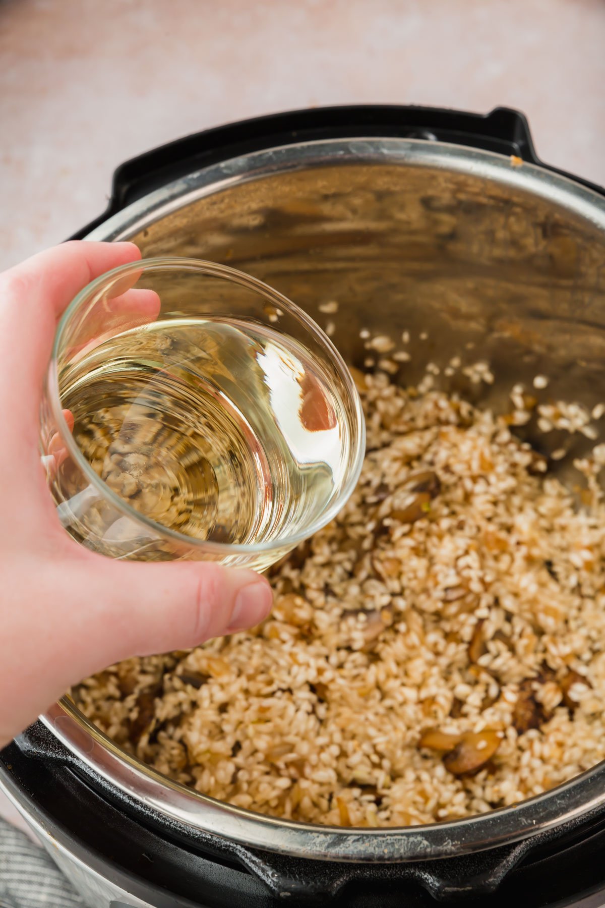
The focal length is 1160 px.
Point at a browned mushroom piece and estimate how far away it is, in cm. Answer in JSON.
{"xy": [463, 748], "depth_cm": 38.3}
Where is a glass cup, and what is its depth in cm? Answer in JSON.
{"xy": [196, 418], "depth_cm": 30.1}
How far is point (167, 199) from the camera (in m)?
0.362
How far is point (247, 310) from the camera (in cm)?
30.8
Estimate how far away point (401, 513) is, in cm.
42.4
